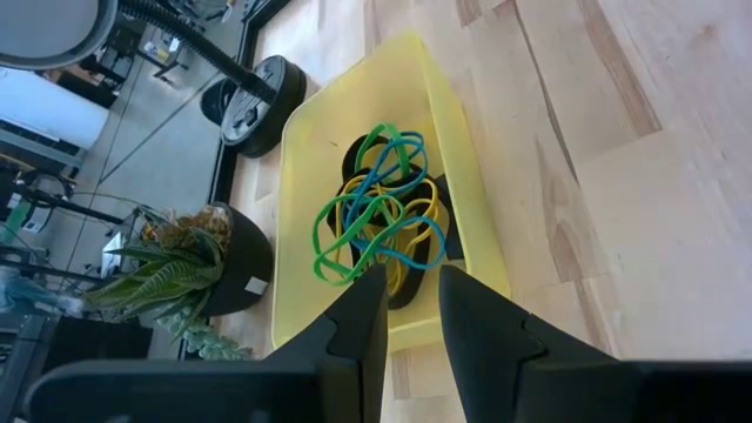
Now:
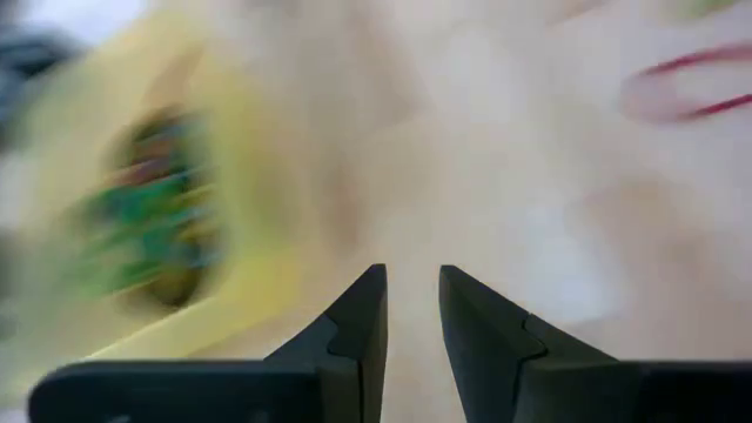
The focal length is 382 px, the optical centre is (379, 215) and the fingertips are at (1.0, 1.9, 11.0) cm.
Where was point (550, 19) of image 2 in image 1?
out of view
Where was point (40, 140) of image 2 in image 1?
[295, 148]
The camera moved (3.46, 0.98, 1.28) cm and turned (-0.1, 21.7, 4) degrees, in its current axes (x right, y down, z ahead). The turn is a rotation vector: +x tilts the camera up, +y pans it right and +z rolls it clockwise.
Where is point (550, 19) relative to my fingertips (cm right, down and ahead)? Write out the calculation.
Match in image 1: out of view, so can't triangulate
Depth ~ 20.3 cm
Right of the camera = (x - centre x) * depth / focal length = (550 - 379) * 20.3 / 382 = 9.1 cm
Down from the camera = (y - centre y) * depth / focal length = (19 - 215) * 20.3 / 382 = -10.4 cm
From the fingertips = (right, down, depth) - fingertips = (9.1, -10.4, 20.3) - (1.0, 1.9, 11.0) = (8.1, -12.3, 9.3) cm
Between the fingers? no
